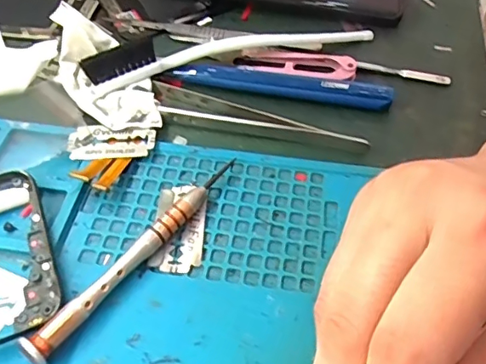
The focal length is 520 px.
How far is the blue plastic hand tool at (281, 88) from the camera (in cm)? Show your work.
Opposite edges: (169, 72), (393, 100)
Physical span parallel to the image plane ~ 12.7 cm
Span in the image = sqrt((393 - 169)**2 + (100 - 72)**2) = 226 px
Depth = focal length * physical span / span in the image = 520 * 12.7 / 226 = 29.2 cm
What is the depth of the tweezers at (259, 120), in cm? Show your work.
Opposite edges: (152, 86), (368, 149)
Physical span parallel to the image plane ~ 11.8 cm
Span in the image = sqrt((368 - 152)**2 + (149 - 86)**2) = 225 px
Depth = focal length * physical span / span in the image = 520 * 11.8 / 225 = 27.3 cm
